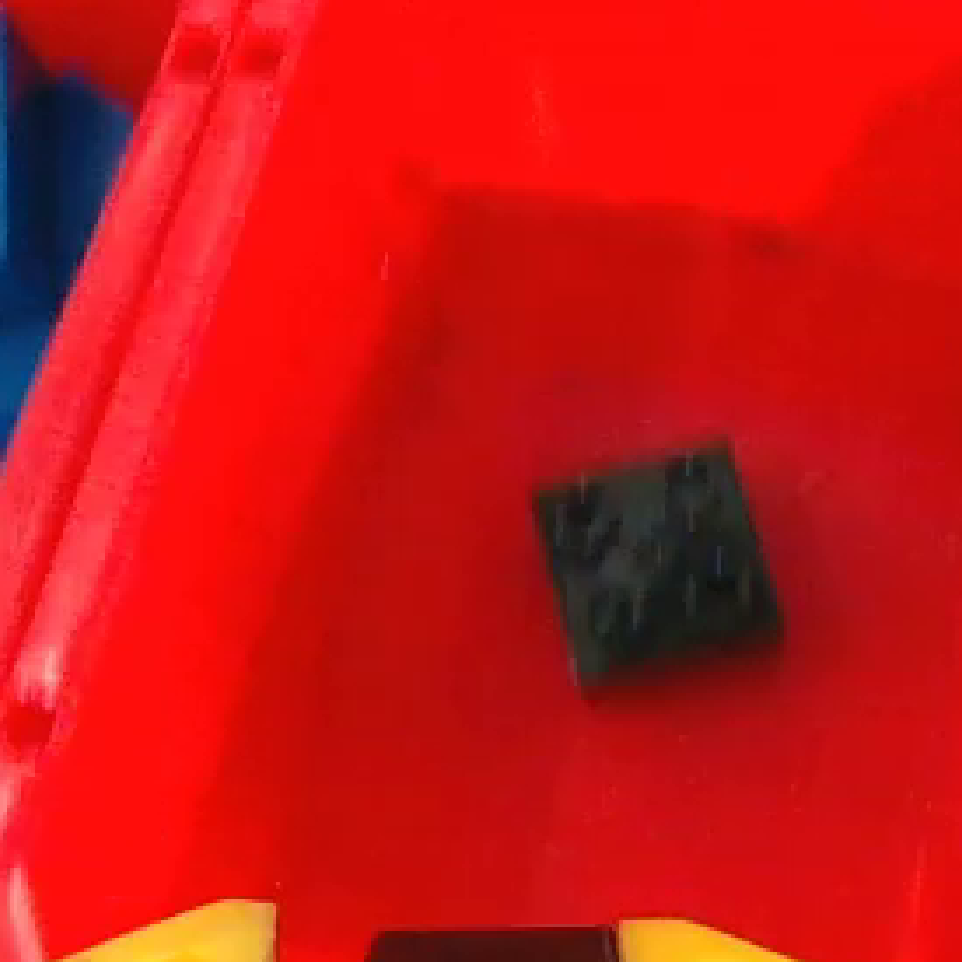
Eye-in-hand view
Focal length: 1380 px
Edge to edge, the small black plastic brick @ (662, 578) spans 3.0 centimeters.
